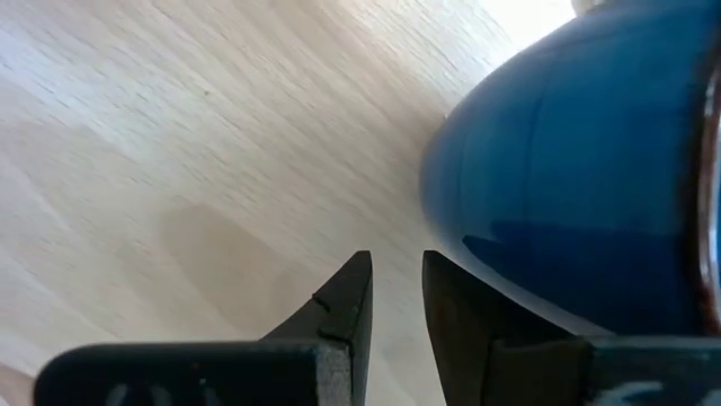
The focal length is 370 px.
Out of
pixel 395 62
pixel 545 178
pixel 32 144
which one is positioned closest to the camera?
pixel 545 178

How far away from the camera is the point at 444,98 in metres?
0.14

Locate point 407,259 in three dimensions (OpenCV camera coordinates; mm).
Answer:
(16, 22, 145)

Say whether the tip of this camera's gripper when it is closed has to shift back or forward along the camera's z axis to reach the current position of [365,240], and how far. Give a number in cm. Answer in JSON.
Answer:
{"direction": "forward", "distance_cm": 3.0}

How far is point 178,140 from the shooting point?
11.8 centimetres

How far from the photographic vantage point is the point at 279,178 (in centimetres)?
12.8

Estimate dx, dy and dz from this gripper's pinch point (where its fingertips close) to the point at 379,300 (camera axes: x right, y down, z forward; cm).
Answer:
(-0.5, 1.9, 3.3)

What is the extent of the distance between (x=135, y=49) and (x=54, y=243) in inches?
2.53

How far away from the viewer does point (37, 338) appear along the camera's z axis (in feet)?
0.36

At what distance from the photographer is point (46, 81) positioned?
10.7 centimetres

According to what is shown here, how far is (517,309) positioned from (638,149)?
3.5 cm

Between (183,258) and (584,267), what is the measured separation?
0.12 m

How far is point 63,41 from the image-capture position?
0.352ft

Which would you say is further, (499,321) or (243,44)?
(243,44)

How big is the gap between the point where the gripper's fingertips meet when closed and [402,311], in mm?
44

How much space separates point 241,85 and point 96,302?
0.08m

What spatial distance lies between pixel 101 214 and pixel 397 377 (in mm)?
121

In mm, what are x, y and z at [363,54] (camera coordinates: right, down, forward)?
(-1, -55, 134)

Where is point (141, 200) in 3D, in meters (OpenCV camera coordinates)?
(-0.072, -0.002, 0.116)

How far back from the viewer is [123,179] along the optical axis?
0.11 metres

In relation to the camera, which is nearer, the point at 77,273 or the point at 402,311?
the point at 77,273

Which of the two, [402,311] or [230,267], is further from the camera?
[402,311]

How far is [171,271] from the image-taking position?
0.12 metres

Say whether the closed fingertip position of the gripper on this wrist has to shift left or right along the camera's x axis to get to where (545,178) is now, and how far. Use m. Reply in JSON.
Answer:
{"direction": "right", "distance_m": 0.021}

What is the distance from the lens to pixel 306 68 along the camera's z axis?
0.421 feet

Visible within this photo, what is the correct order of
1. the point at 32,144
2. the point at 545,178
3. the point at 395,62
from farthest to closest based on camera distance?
1. the point at 395,62
2. the point at 32,144
3. the point at 545,178

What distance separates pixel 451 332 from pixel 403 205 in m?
0.07
